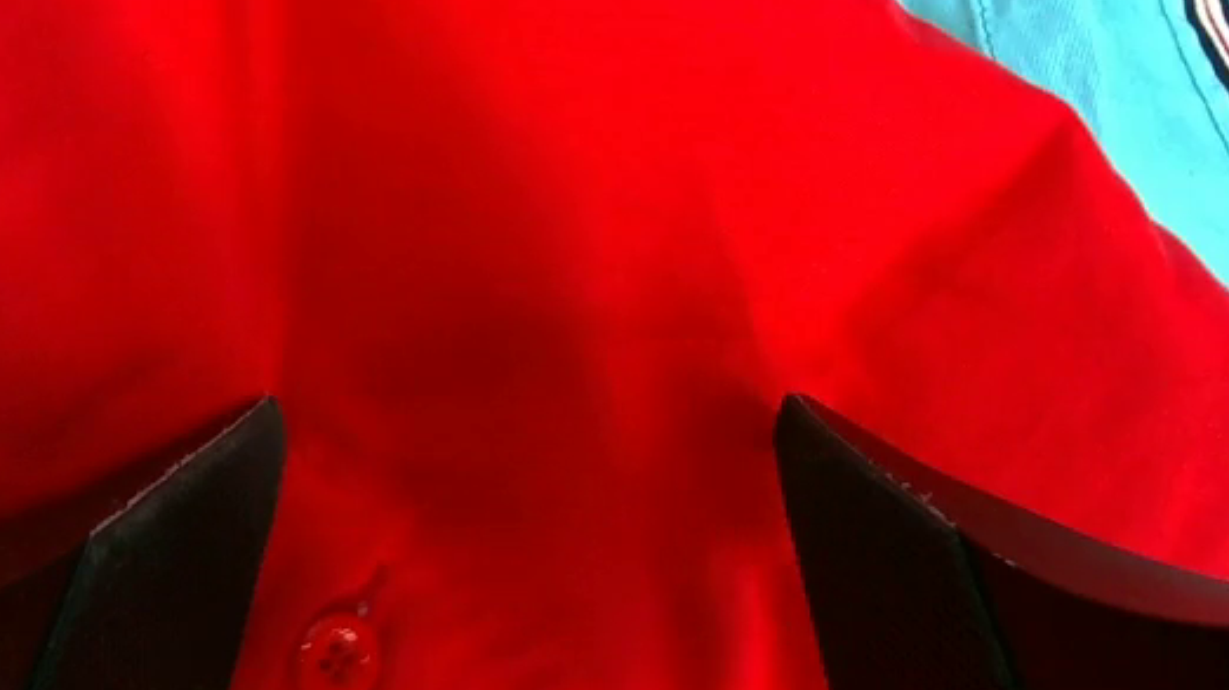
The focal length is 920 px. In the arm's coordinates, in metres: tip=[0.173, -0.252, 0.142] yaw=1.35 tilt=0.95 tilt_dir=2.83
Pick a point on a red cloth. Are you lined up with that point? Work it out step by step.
Red cloth: pixel (382, 83)
Spot straight below the gripper: (524, 417)
Error right in the picture ~ -0.023 m
Error up in the picture ~ 0.050 m
Picture right, in the arm's axes = (cos(yaw), sin(yaw)) = (cos(1.35), sin(1.35)) = (0.219, 0.976)
Picture up, in the arm's axes = (-sin(yaw), cos(yaw)) = (-0.976, 0.219)
Move = error right * picture right + error up * picture up = -0.023 * (0.219, 0.976) + 0.050 * (-0.976, 0.219) = (-0.054, -0.011) m
Target = tip + move = (0.173, -0.252) + (-0.054, -0.011) = (0.119, -0.263) m
Length of the move = sqrt((-0.054)**2 + (-0.011)**2) = 0.055 m
Lined up (within 0.02 m)? 0.055 >= 0.02, so no
